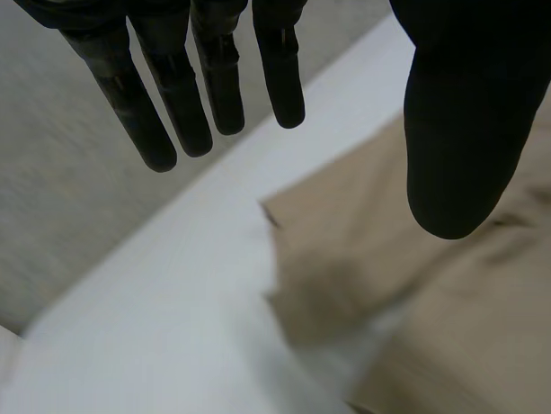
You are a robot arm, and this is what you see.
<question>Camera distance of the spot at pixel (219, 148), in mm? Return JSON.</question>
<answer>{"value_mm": 765}</answer>
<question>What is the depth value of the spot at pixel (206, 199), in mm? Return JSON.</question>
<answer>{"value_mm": 674}</answer>
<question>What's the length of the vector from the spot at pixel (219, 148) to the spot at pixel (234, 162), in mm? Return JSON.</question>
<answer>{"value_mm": 60}</answer>
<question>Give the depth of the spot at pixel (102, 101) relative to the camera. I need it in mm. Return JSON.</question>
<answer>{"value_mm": 644}</answer>
